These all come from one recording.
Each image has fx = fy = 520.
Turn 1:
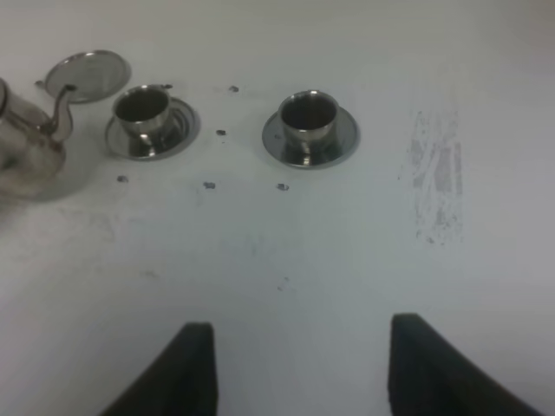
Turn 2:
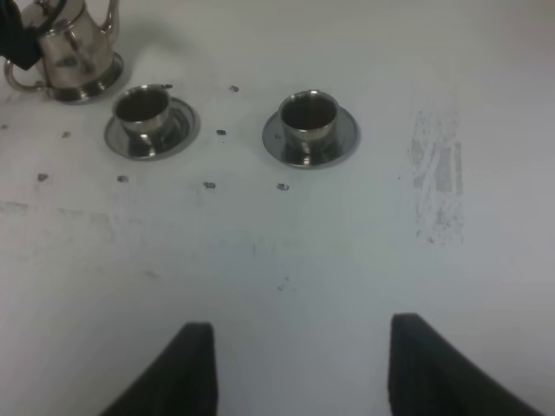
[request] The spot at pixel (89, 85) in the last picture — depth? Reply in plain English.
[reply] 58.8 centimeters from the camera.
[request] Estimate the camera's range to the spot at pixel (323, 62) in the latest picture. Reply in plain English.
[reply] 61.0 centimeters from the camera.
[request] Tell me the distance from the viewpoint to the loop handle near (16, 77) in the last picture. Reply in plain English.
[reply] Looks like 64.1 centimeters.
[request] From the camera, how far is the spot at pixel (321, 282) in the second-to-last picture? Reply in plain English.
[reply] Roughly 41.9 centimeters.
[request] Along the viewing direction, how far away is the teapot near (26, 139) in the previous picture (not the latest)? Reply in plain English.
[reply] 43.8 centimeters, roughly.
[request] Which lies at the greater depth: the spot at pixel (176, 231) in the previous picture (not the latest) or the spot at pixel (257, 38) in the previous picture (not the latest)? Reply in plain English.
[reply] I think the spot at pixel (257, 38) in the previous picture (not the latest).
